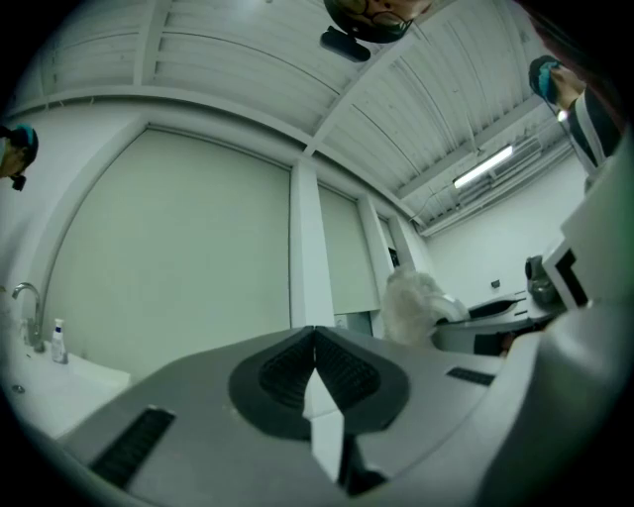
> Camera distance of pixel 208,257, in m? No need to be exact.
0.74 metres.
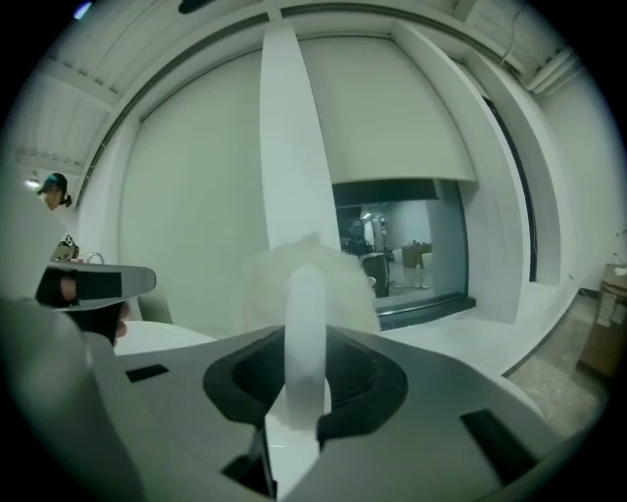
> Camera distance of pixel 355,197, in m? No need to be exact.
0.81 metres.
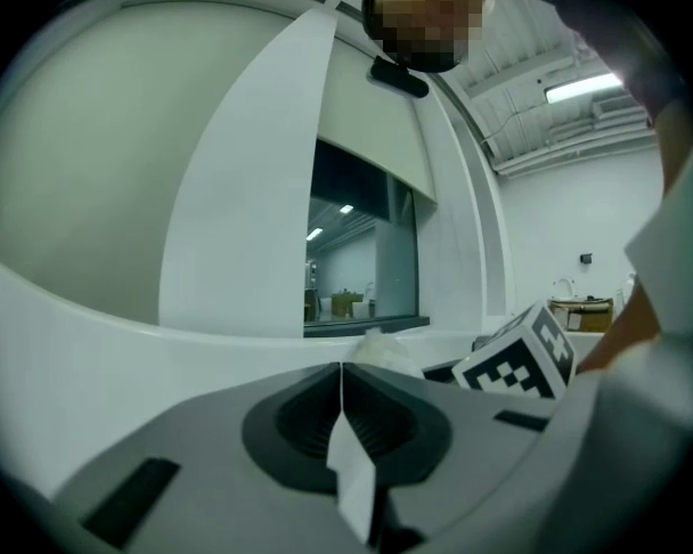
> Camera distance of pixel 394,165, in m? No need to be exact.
0.68 metres.
